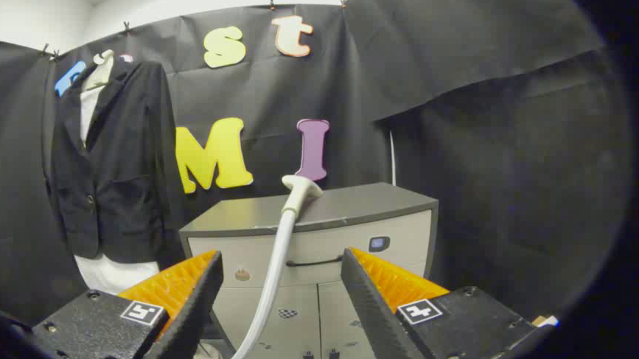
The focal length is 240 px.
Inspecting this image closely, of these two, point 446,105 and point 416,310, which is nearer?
point 416,310

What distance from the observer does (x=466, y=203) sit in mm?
591

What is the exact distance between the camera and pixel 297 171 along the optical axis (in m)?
1.02

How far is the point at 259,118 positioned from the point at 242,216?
1.842 feet

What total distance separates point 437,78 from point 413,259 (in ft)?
1.69

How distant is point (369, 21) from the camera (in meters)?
0.74

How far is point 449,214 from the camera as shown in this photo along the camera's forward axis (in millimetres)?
670

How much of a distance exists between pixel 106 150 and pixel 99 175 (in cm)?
7.6

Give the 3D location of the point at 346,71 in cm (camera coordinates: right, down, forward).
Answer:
(13.9, -55.4, 96.7)

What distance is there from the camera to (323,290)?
0.46 meters

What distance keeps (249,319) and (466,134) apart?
2.529ft

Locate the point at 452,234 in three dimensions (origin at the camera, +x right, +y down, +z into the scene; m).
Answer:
(0.434, 0.211, 0.661)

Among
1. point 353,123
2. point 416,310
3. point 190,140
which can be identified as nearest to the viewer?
point 416,310

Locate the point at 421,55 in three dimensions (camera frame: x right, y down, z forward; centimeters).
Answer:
(31.1, -39.3, 54.8)

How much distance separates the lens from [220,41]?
0.84 m

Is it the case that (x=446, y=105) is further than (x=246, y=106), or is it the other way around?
(x=246, y=106)

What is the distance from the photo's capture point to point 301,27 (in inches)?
35.22

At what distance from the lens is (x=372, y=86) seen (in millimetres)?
869

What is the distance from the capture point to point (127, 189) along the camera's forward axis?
1.379 feet

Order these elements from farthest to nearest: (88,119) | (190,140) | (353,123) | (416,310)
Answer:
(353,123) → (190,140) → (88,119) → (416,310)

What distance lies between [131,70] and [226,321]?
2.670 feet

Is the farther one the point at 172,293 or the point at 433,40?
the point at 433,40

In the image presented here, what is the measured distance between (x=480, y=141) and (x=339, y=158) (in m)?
0.64
